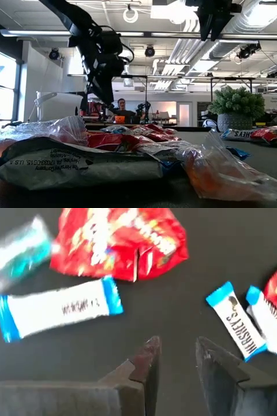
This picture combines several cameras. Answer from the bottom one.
Query: L/R offset to the blue-and-white bar located at (58, 309) from the tips? Measure in meters.
Result: 0.10 m to the left.
Query: How far is the red packet located at (121, 237) laterally from where the fingertips are? Measure in meters.
Result: 0.05 m to the left.
Query: vertical offset, wrist-cam image, gripper line to the red packet located at (121, 237)
Measure in meters.
Result: 0.06 m up.
Query: how far ahead of the gripper tips is the red packet located at (121, 237) along its axis
Measure in meters.
Result: 0.08 m.
Query: How much farther forward along the tool axis is the blue-and-white bar located at (58, 309) than the fingertips? Measure in meters.
Result: 0.05 m.
